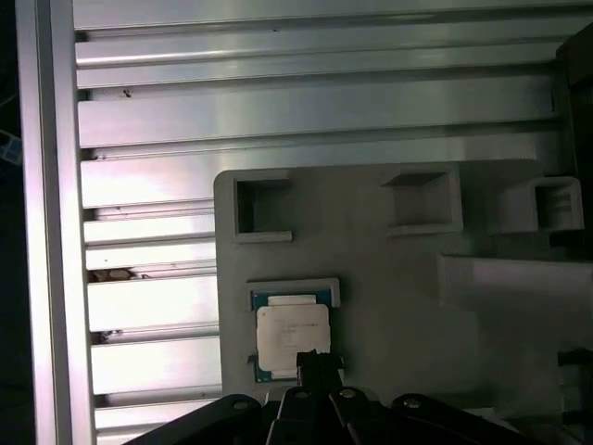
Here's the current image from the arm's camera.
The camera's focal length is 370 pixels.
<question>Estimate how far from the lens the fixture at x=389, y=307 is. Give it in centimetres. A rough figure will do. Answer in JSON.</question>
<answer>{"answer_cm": 23}</answer>
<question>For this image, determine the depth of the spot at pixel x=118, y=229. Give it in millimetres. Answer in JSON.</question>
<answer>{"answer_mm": 237}</answer>
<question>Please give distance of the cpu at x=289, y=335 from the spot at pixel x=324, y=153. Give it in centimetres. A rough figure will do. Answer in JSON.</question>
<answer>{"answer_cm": 12}</answer>
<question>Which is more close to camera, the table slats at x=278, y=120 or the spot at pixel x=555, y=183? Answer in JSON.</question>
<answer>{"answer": "spot at pixel x=555, y=183"}</answer>
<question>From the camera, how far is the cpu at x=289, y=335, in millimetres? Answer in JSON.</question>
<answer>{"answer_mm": 216}</answer>
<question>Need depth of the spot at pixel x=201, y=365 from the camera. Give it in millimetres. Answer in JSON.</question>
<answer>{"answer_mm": 234}</answer>
